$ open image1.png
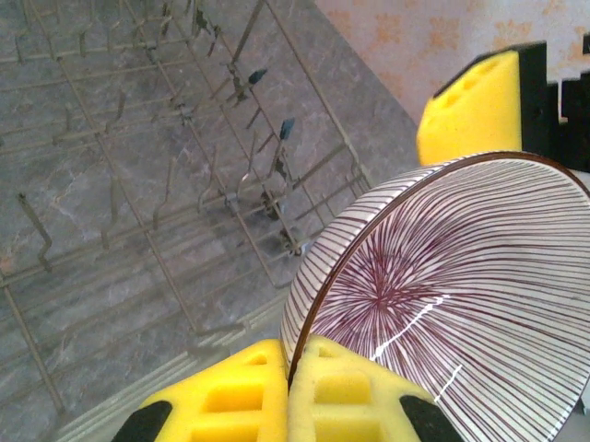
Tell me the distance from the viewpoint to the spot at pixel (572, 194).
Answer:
4.4 inches
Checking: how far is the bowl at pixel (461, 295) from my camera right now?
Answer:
5.6 inches
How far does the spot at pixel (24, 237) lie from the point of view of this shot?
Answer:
12.3 inches
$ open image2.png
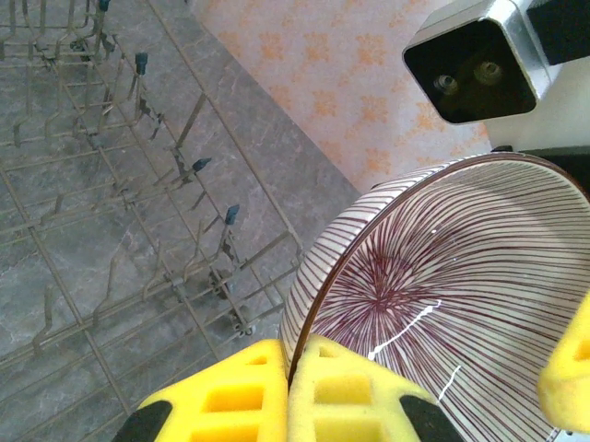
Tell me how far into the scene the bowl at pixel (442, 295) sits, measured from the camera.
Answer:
5.7 inches
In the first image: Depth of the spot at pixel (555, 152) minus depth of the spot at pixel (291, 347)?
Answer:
4.1 inches
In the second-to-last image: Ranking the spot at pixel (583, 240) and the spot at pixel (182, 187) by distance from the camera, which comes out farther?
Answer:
the spot at pixel (182, 187)
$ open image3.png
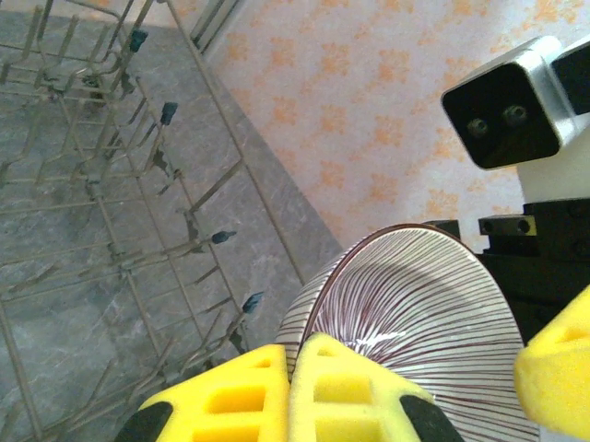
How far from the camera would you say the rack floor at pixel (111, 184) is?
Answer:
15.0 inches
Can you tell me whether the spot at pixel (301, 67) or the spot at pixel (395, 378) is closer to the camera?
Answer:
the spot at pixel (395, 378)
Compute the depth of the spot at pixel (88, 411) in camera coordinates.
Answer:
10.7 inches
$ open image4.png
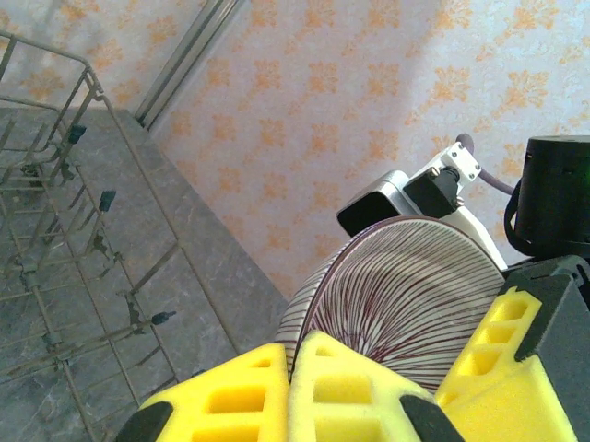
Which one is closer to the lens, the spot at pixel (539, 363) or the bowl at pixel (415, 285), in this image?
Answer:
the spot at pixel (539, 363)
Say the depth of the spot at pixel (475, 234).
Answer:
6.9 inches
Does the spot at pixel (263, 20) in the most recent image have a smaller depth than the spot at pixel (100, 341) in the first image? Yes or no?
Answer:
no
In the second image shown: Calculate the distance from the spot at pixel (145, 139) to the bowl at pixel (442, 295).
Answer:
16.7 inches
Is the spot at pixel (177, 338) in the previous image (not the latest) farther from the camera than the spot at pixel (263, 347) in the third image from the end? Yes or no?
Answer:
yes
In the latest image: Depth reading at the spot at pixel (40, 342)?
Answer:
13.0 inches
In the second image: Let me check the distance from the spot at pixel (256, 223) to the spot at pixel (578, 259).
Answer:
15.7 inches
